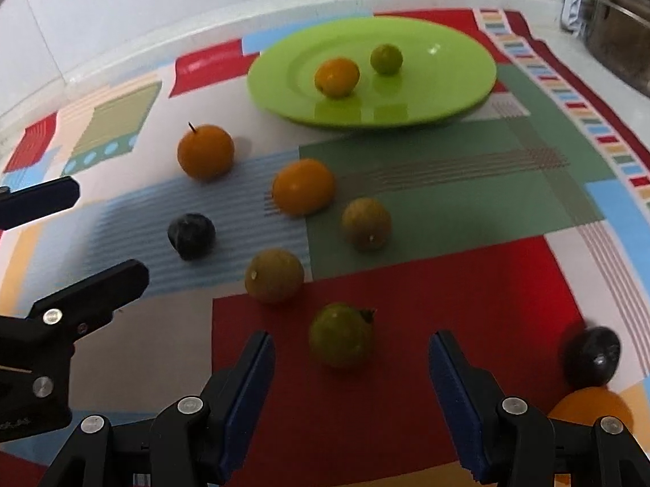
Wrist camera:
- shallower of the larger orange seen at <303, 187> and the green fruit seen at <341, 335>: the green fruit
- shallower of the dark round fruit seen at <192, 233> and the green plate: the dark round fruit
- the larger orange seen at <303, 187> width, estimated: 35 mm
